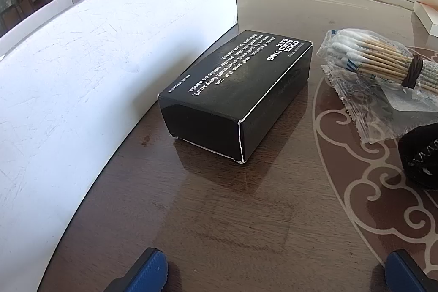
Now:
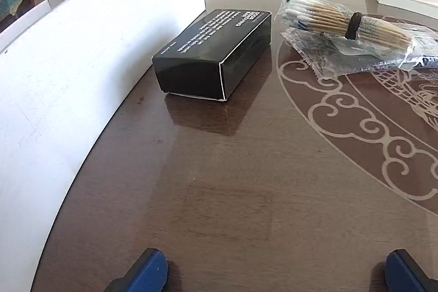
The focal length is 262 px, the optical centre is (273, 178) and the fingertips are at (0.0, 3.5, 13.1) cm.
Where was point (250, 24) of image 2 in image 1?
[285, 59]
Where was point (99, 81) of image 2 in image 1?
[96, 113]
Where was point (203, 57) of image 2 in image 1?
[220, 108]
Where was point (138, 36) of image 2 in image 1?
[149, 57]
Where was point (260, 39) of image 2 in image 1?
[296, 80]
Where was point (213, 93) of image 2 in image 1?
[231, 152]
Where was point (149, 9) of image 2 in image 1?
[168, 22]
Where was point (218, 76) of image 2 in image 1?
[236, 137]
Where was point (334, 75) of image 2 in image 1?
[381, 137]
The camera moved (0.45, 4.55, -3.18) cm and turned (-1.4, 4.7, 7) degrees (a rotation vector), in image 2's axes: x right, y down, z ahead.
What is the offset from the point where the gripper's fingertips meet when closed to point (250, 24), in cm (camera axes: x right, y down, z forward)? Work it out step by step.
Match in image 1: (285, 59)
Lens distortion: too large to triangulate
Estimated depth: about 18.6 cm
Right of the camera: about -1.9 cm
Down from the camera: about -12.5 cm
From the fingertips = (right, down, depth) - fingertips = (-1.9, -12.5, 18.6) - (0.0, 3.5, 13.1) = (-1.9, -16.0, 5.5) cm
Between the fingers? no
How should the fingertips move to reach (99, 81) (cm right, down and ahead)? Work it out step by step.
Match in image 1: (96, 113)
Lens distortion: too large to triangulate
Estimated depth: about 15.3 cm
Right of the camera: about -13.0 cm
Down from the camera: about -7.2 cm
From the fingertips = (right, down, depth) - fingertips = (-13.0, -7.2, 15.3) - (0.0, 3.5, 13.1) = (-13.0, -10.7, 2.2) cm
Between the fingers? no
